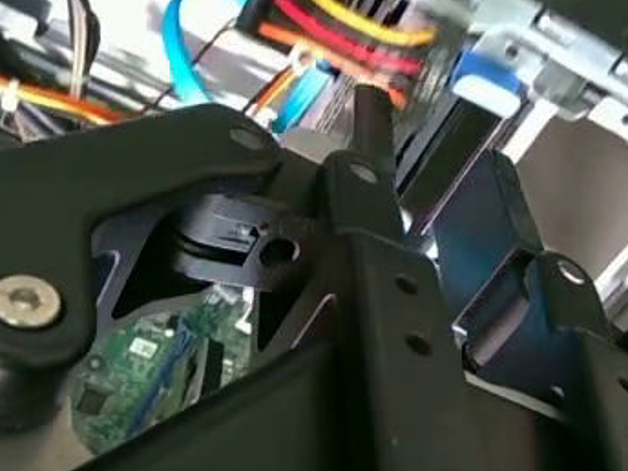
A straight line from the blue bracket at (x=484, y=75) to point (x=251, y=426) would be 4.7 inches long.
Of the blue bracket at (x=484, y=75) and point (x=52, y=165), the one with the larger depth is the blue bracket at (x=484, y=75).
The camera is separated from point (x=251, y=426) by 2.9 inches.
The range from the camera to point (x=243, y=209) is 4.3 inches.
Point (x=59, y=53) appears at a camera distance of 13.0 inches.
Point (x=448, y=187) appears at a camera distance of 7.6 inches.
